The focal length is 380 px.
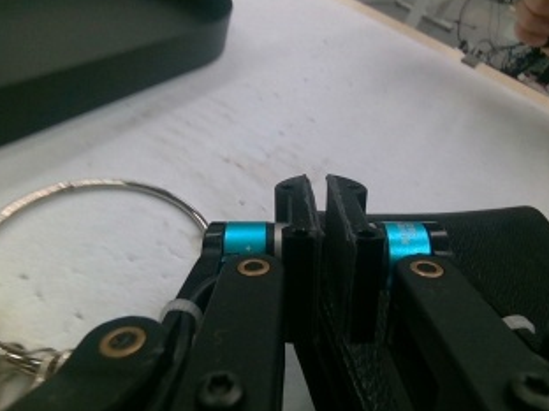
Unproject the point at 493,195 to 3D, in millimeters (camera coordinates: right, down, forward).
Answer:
(150, -7, 257)

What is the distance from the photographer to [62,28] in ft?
0.841

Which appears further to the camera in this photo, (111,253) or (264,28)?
(264,28)

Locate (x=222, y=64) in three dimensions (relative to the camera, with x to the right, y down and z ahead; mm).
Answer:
(-38, -104, 282)

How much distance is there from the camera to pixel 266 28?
0.349 metres

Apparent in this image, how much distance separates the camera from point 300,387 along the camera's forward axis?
12.5cm

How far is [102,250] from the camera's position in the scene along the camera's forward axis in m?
0.152

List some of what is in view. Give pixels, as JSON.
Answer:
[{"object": "case", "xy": [491, 259]}, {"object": "metal key ring", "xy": [43, 223]}]

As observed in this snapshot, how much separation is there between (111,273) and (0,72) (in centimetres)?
14.5

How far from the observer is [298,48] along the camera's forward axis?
336mm

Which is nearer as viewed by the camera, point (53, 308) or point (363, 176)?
point (53, 308)

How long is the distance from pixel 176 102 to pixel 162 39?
0.036 m

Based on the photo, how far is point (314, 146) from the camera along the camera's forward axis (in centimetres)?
23.9

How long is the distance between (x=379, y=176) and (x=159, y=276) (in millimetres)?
147

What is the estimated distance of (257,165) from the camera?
212 millimetres

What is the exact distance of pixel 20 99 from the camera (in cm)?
16.6

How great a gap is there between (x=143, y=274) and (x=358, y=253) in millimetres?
98

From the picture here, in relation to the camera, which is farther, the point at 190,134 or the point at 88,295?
the point at 190,134
